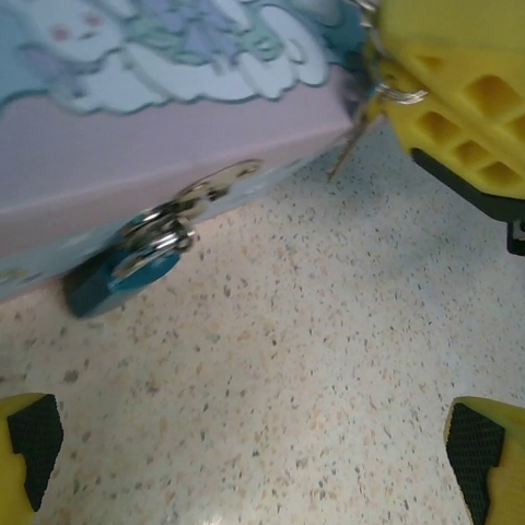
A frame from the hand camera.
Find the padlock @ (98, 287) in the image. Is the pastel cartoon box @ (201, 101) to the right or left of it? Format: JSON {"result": "right"}
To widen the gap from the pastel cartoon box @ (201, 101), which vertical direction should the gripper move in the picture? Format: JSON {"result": "down"}
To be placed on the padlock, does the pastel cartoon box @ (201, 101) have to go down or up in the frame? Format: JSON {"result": "down"}
